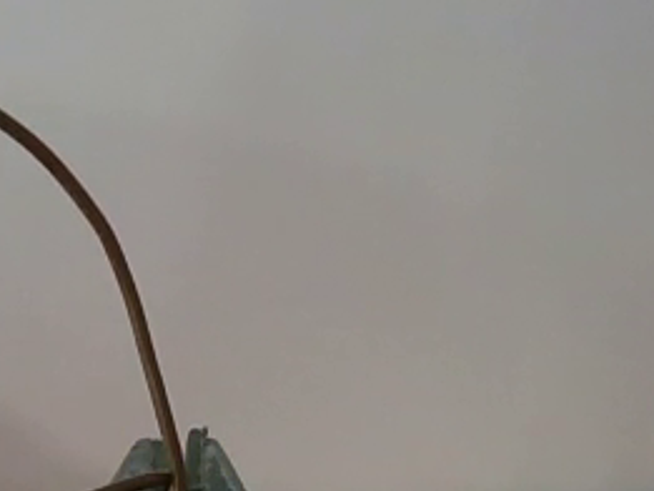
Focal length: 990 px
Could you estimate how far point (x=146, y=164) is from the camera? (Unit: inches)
It's roughly 22.6 in from the lens.
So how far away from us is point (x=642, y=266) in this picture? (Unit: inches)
The camera is 21.8 in from point (x=642, y=266).
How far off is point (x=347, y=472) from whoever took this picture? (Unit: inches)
Close to 30.3 in.
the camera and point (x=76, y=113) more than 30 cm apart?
Yep
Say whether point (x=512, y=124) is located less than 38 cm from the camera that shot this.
Nope
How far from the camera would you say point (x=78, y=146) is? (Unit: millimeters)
Estimated at 575 mm.
